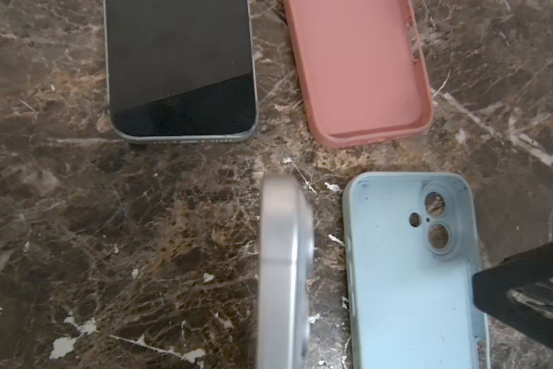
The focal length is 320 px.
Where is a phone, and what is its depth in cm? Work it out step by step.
Location: (176, 15)
Edge pixels: (105, 42), (251, 36)
Span in pixels = sqrt((251 - 105)**2 + (42 - 36)**2) = 146 px
Physical span ~ 7.1 cm
Depth = focal length * physical span / span in pixels = 320 * 7.1 / 146 = 15.6 cm
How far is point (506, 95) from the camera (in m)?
0.205
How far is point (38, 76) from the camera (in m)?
0.149
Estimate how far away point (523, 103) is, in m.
0.207
